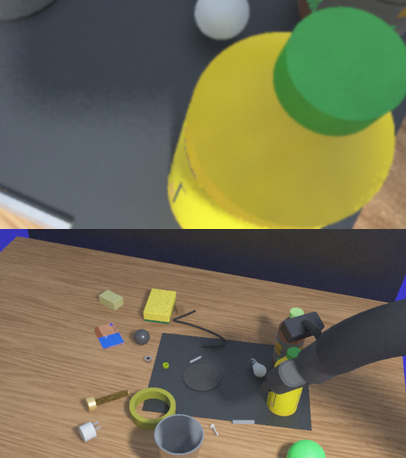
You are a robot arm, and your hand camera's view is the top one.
I need the actual distance from the spot at pixel column 340, row 184 to the bottle at column 283, row 141, not the on-screen one. Use centimetres. Answer in a sentence.
Answer:
The distance of the spot at pixel column 340, row 184 from the bottle at column 283, row 141 is about 2.3 centimeters.
What depth does the camera see the bottle at column 283, row 141 at, in centimetres? Answer in a sentence.
Answer:
Measured from the camera, the bottle at column 283, row 141 is 14.9 centimeters away.
Find the distance between the spot at pixel column 5, row 194 and the spot at pixel column 344, row 21. Use centimetres. Answer in a sentence.
Answer:
From the spot at pixel column 5, row 194 to the spot at pixel column 344, row 21 it is 19.4 centimeters.
Can you tell if the spot at pixel column 61, row 31 is closer to the camera than the spot at pixel column 275, row 179? (yes/no)
Answer:
no
depth of the spot at pixel column 62, row 23
Use centimetres. Answer in a sentence.
Answer:
Measured from the camera, the spot at pixel column 62, row 23 is 30.2 centimeters away.
If I drew a straight line from the spot at pixel column 235, row 19 to the spot at pixel column 62, row 23, how long would it be, in centimetres? Reply in plain English.
Answer:
Straight-line distance, the spot at pixel column 235, row 19 to the spot at pixel column 62, row 23: 10.0 centimeters.
Guess how far the spot at pixel column 344, row 21 is from the lens. Use centimetres. Answer in a sentence.
Answer:
The spot at pixel column 344, row 21 has a depth from the camera of 13.7 centimeters.
